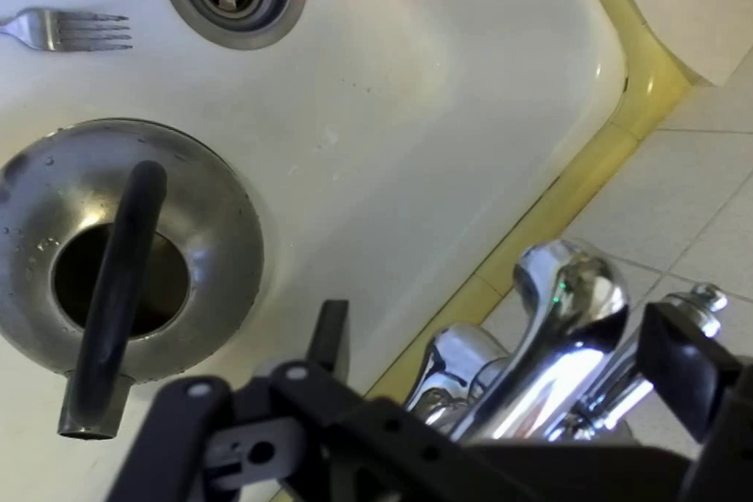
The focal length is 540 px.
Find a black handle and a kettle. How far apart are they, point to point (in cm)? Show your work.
Black handle: pixel (116, 297), depth ≈ 23.3 cm
Kettle: pixel (118, 248), depth ≈ 23.9 cm
Difference in the image plane ≈ 2.2 cm
Depth difference = 23.9 − 23.3 = 0.6 cm
Distance = √(difference in the image plane² + depth difference²) = √(2.2² + 0.6²) = 2.3 cm
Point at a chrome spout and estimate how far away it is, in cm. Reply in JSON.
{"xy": [567, 279], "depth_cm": 15.3}
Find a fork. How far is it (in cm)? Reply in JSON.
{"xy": [53, 30], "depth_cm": 37.6}
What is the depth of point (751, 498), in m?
0.073
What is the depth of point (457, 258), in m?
0.390
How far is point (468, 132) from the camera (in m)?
0.479
